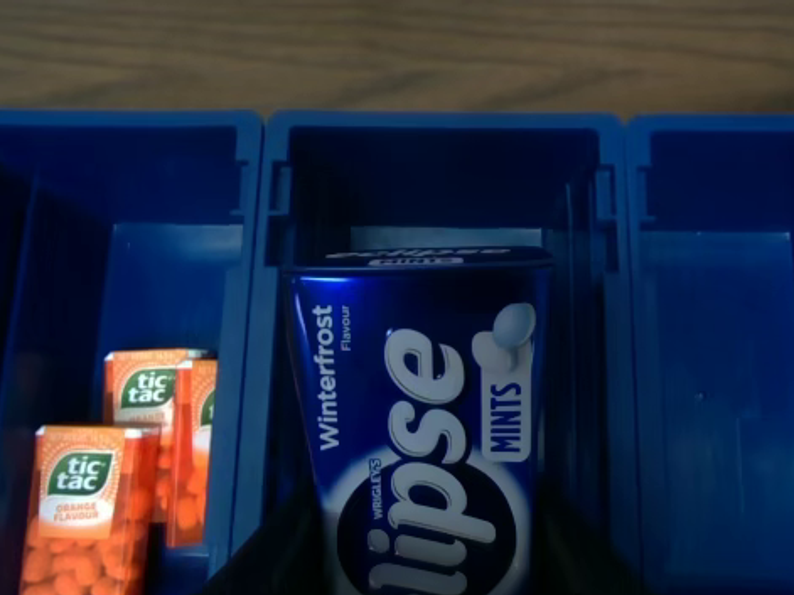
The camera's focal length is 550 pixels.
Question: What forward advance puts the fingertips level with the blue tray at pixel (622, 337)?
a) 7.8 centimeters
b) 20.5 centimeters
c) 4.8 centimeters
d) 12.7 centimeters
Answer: c

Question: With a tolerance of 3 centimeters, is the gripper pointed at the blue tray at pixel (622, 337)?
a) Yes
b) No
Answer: b

